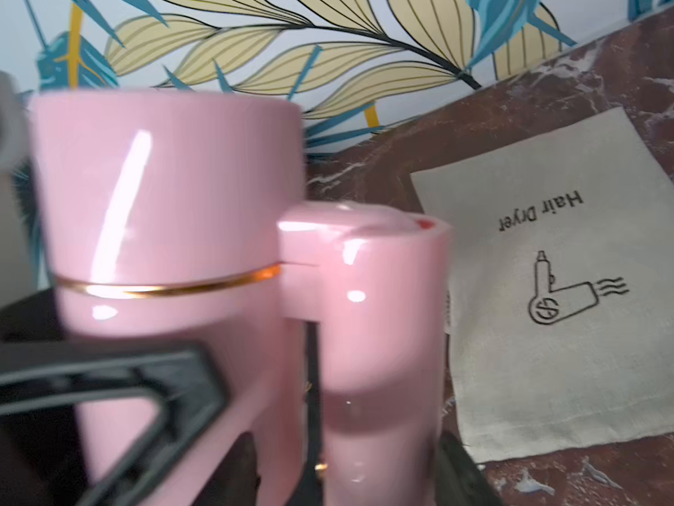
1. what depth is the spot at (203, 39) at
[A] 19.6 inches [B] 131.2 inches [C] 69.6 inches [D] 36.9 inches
A
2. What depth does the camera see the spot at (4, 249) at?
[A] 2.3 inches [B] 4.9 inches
B
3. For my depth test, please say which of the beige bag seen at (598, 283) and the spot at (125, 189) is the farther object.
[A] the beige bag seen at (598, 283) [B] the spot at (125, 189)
A
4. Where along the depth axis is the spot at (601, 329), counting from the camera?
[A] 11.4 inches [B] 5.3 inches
A
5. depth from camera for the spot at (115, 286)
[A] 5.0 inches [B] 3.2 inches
B
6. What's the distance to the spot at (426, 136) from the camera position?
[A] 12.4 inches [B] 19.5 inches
B
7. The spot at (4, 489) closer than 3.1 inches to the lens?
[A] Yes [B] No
B
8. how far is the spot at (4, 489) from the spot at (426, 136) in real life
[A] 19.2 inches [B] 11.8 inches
A
